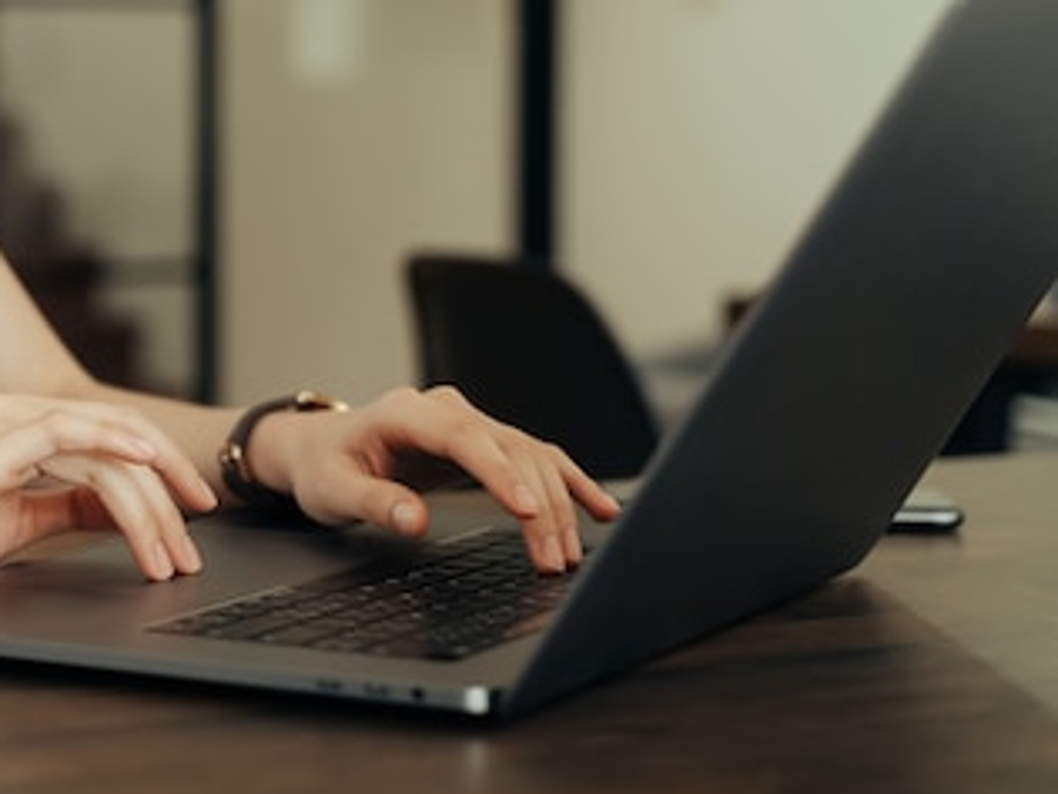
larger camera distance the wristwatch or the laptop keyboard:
wristwatch
